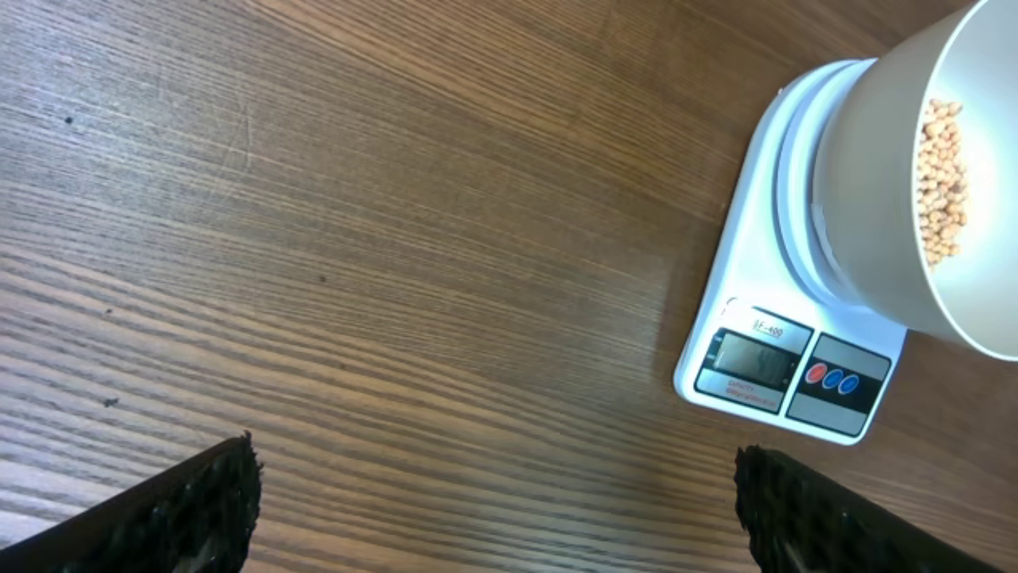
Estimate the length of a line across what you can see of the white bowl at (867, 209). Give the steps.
Actual size: about 12.9 cm
Edges: (915, 35), (915, 328)
Apparent size = 328 - 35 = 293 px
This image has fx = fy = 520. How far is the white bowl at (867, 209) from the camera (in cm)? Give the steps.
Depth = focal length * actual size / apparent size = 520 * 12.9 / 293 = 22.9 cm
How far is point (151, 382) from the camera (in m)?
0.209
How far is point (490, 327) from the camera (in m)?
0.256
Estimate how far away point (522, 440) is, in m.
0.266
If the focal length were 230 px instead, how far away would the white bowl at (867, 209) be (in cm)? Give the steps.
Depth = focal length * actual size / apparent size = 230 * 12.9 / 293 = 10.1 cm
